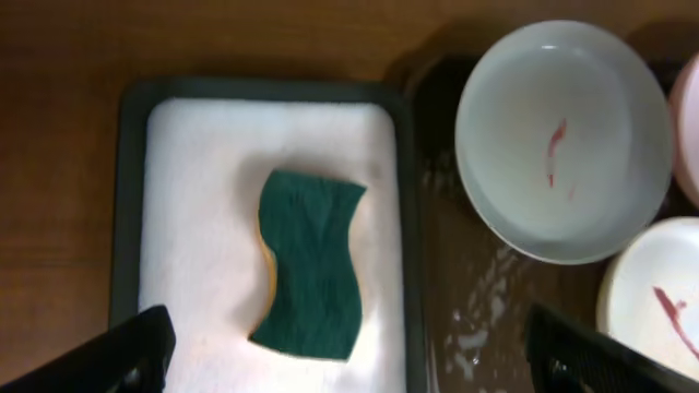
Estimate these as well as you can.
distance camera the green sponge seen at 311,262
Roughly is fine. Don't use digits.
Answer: twenty-three centimetres
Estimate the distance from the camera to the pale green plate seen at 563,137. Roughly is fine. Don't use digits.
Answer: twenty-nine centimetres
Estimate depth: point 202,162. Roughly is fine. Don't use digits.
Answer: twenty-four centimetres
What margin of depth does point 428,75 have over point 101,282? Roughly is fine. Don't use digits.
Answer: five centimetres
